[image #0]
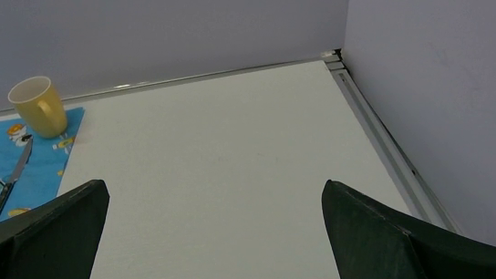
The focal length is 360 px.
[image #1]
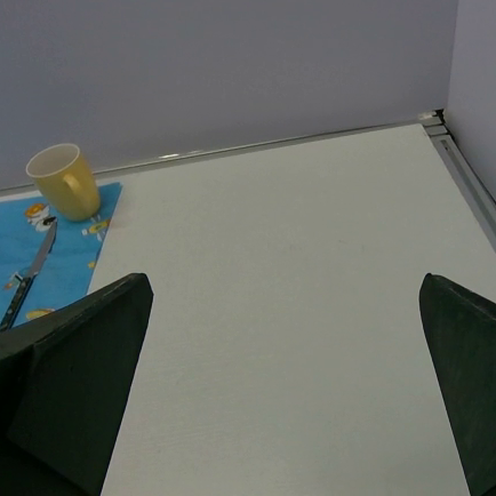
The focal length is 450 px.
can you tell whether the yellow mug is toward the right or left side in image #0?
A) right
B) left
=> B)
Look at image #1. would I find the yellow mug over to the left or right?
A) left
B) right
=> A)
